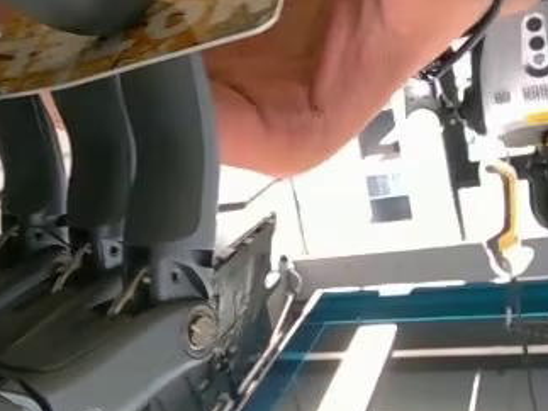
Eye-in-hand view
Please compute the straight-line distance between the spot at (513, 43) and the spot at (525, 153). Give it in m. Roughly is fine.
Roughly 0.3 meters.
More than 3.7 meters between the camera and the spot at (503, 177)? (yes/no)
No.
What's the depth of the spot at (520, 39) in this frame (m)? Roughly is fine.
Roughly 1.8 meters.
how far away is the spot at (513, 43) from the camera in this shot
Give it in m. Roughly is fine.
Roughly 1.8 meters.
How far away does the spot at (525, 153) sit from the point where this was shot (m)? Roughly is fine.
Roughly 2.0 meters.
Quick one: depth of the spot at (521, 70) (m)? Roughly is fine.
Roughly 1.8 meters.
